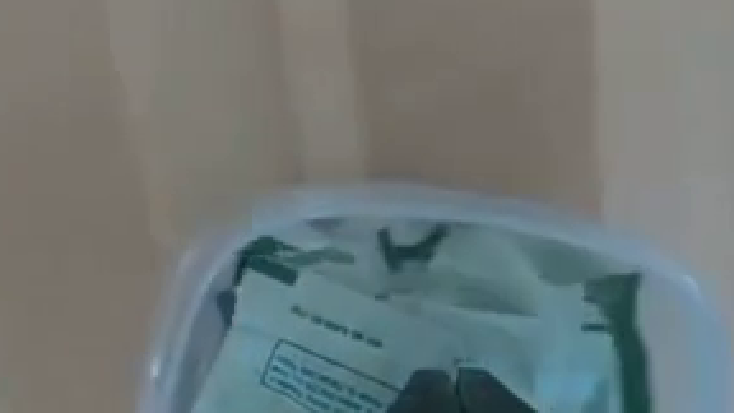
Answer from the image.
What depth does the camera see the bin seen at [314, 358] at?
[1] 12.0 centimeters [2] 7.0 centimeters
1
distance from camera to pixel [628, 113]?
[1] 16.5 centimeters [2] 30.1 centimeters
1
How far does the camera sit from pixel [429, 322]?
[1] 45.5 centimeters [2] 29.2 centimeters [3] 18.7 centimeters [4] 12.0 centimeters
4
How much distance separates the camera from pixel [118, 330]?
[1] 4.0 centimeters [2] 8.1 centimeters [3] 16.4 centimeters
3
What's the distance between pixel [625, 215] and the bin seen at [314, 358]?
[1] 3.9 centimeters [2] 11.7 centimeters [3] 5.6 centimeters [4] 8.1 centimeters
4
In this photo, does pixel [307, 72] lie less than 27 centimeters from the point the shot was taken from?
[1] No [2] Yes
2
